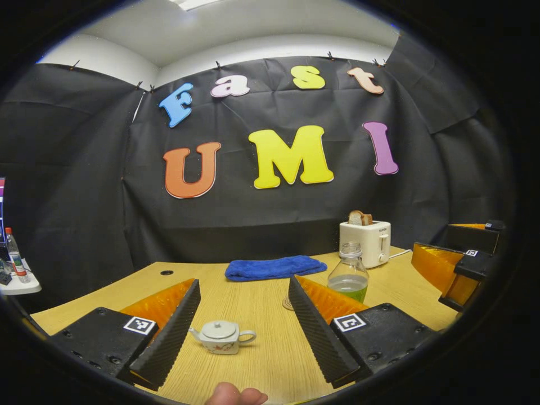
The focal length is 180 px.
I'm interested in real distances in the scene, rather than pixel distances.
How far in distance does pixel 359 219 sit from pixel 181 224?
0.704 m

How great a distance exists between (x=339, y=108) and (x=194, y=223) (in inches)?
35.26

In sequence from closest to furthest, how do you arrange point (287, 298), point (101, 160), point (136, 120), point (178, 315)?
point (178, 315) < point (287, 298) < point (101, 160) < point (136, 120)

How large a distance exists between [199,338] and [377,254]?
0.504m

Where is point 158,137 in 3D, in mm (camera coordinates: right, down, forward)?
(-577, -407, 770)

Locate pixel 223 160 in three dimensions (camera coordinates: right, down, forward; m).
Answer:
(-0.199, -0.208, 0.740)

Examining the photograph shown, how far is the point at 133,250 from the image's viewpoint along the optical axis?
687mm

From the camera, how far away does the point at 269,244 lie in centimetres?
69.7

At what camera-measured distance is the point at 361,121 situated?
67.7 centimetres

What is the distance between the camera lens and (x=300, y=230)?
2.264 feet

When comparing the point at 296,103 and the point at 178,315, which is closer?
the point at 178,315

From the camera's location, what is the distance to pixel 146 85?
31.39 inches

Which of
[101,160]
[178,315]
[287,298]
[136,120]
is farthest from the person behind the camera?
[136,120]

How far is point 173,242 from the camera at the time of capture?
0.711m

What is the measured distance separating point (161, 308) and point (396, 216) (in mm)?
873

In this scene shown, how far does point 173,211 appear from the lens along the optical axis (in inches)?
28.34

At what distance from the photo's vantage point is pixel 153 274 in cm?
51.9

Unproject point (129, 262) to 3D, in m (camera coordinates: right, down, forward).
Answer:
(-0.704, 0.355, 0.662)

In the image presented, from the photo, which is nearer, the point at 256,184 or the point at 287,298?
the point at 287,298

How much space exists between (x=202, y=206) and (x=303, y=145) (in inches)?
20.34

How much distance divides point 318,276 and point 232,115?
851 millimetres

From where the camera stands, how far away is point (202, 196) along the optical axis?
2.386 ft
